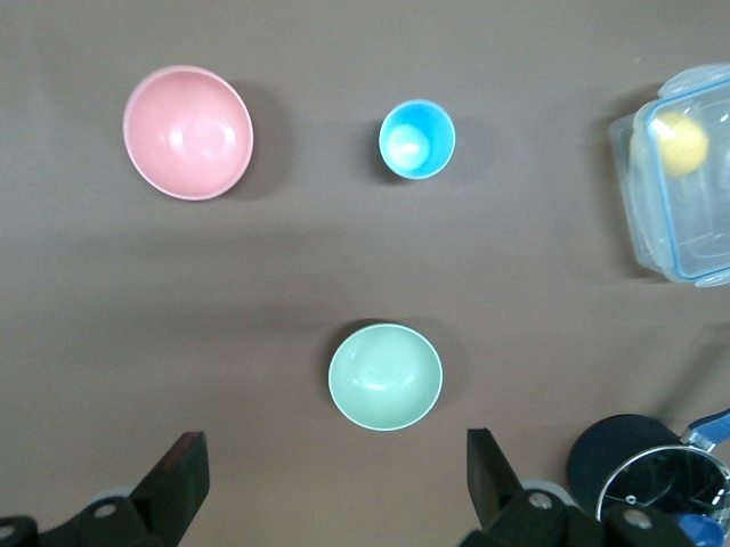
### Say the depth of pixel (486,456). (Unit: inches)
5.0 inches

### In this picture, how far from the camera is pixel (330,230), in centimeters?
53.5 centimeters

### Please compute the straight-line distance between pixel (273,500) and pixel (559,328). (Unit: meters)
0.449 meters

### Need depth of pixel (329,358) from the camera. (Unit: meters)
0.567 meters

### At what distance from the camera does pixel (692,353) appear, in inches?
22.7 inches

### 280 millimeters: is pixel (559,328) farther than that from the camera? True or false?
true

